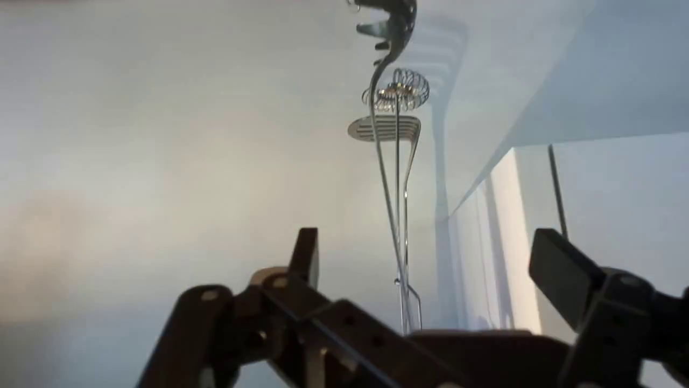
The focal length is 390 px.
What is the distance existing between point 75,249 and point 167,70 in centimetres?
31.3

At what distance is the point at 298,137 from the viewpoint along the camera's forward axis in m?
0.586

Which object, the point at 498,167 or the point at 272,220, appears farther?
the point at 272,220

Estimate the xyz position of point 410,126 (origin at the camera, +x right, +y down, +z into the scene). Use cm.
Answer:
(7.1, -7.7, 44.2)

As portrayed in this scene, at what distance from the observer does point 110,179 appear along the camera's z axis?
24.29 inches

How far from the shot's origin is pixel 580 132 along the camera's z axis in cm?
53.0

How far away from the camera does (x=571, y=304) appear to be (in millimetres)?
132

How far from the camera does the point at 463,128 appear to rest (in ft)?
1.810

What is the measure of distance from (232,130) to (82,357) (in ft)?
1.298

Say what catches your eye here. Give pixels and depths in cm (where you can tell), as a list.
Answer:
- whisk (401, 89)
- slotted utensil (385, 129): 45.7 cm

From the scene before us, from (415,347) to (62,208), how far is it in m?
0.710

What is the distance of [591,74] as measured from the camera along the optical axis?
54.0 centimetres

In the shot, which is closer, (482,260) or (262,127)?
(482,260)

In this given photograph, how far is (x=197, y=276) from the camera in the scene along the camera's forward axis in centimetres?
57.3

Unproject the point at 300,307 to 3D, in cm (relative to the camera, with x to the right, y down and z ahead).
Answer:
(-1.2, 2.9, 10.2)

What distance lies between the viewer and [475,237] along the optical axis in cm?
36.1

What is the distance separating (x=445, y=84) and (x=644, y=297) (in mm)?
497
